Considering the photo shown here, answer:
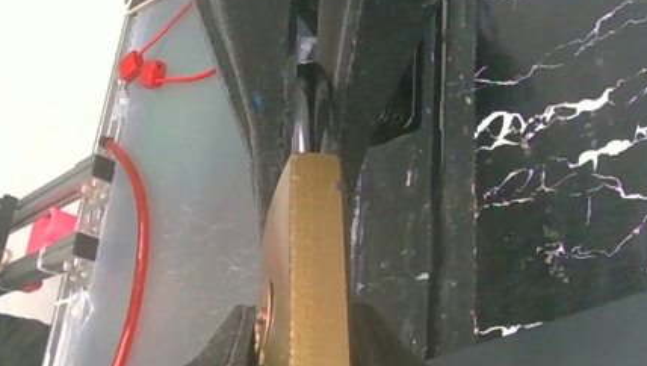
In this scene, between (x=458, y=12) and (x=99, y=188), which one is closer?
(x=458, y=12)

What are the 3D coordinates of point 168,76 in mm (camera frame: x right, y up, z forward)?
(-194, 132, 826)

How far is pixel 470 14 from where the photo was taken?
0.49 metres

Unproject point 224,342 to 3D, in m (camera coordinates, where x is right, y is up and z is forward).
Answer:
(-0.017, -0.028, 0.113)

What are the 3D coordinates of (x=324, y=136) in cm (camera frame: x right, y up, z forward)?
(0.0, 1.0, 15.1)

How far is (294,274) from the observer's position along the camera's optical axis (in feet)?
0.33

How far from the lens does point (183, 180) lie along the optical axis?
707mm

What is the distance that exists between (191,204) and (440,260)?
329mm

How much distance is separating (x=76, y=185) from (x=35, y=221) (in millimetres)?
141

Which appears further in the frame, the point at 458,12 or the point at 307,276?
the point at 458,12

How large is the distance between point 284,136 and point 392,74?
2.7 centimetres

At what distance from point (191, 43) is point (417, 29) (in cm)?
72.3

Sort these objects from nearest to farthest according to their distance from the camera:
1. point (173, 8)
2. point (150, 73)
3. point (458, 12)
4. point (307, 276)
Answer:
point (307, 276), point (458, 12), point (150, 73), point (173, 8)

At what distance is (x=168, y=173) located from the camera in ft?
2.42

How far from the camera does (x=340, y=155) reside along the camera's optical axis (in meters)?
0.15

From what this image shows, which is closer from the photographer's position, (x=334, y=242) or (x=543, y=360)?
(x=334, y=242)

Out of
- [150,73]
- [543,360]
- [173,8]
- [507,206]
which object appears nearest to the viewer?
[543,360]

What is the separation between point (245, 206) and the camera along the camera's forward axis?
60.2 centimetres

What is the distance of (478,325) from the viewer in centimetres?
38.3

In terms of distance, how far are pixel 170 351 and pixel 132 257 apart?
16.1 cm

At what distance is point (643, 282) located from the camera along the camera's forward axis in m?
0.33

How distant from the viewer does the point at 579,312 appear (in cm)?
31.5

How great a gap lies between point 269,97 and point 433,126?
345 millimetres
